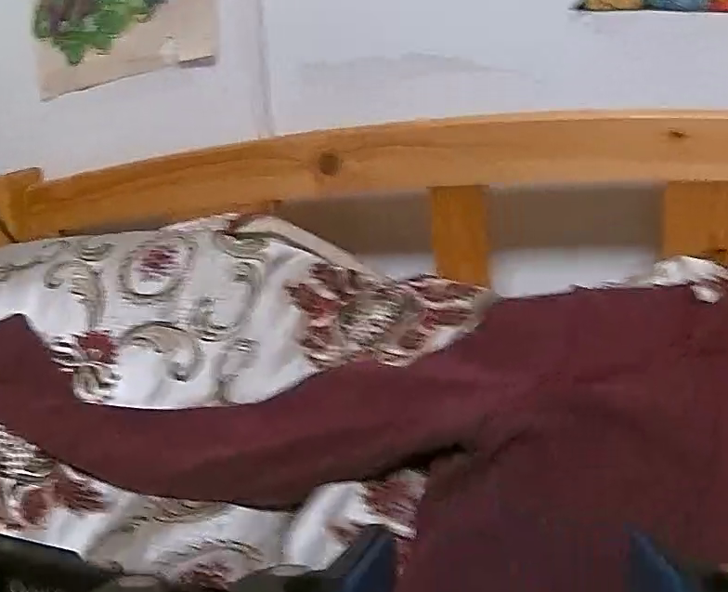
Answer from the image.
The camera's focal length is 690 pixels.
* **camera-nearest of the point at (366, 253) and the point at (49, 301):** the point at (49, 301)
* **distance from the point at (366, 253) to the point at (292, 221):** 8 centimeters
* **the point at (524, 481) z distance from camera:** 30 centimeters
